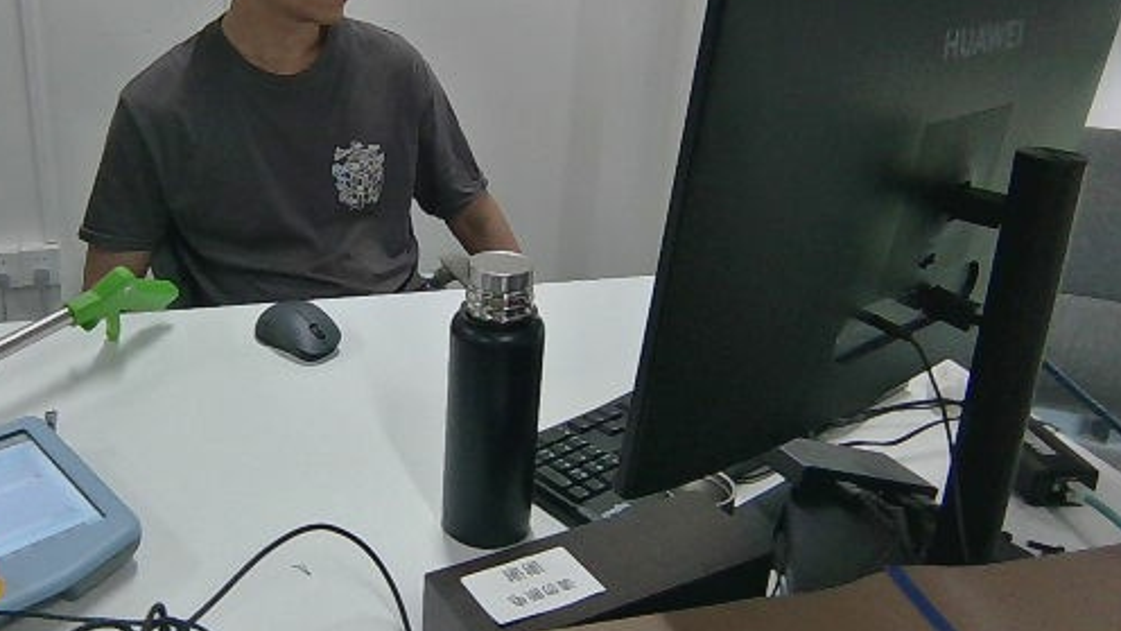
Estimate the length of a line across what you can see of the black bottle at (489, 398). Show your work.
Physical span ≈ 6.5 cm
Opposite edges: (449, 397), (537, 401)
Span in pixels = √((537 − 449)² + (401 − 397)²) = 88 px
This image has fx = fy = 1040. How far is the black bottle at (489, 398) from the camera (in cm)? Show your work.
Distance = focal length × physical span ÷ span in pixels = 1040 × 6.5 ÷ 88 = 76.8 cm
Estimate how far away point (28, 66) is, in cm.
220.6
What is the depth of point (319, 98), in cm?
142.6
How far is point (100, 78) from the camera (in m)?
2.259
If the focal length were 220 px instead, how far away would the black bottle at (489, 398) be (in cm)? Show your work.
Distance = focal length × physical span ÷ span in pixels = 220 × 6.5 ÷ 88 = 16.2 cm
